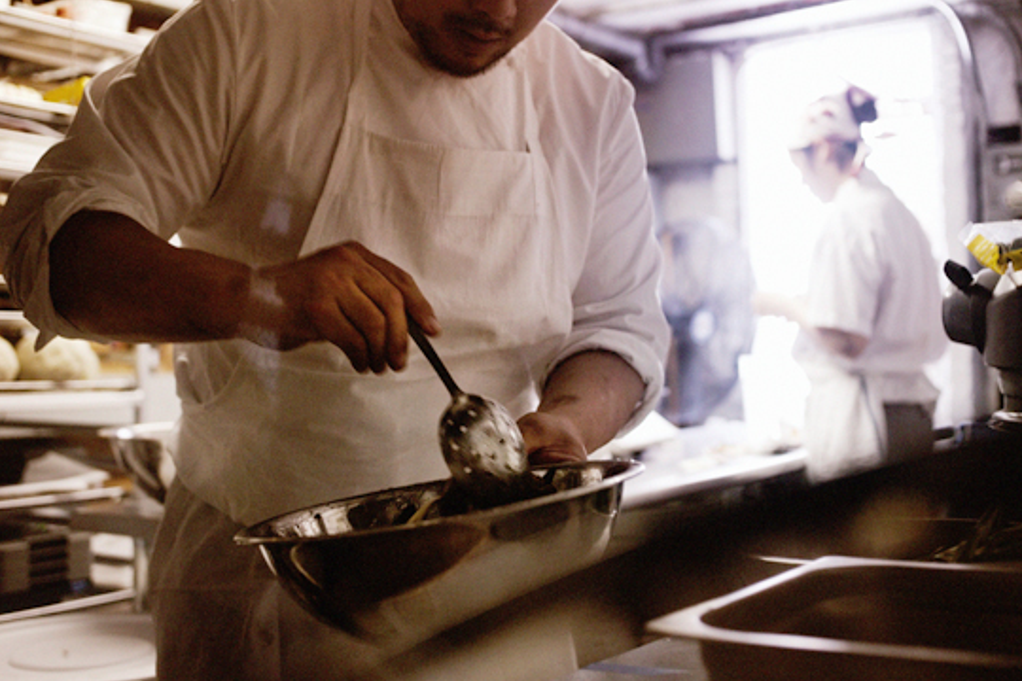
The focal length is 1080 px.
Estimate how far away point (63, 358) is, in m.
3.180
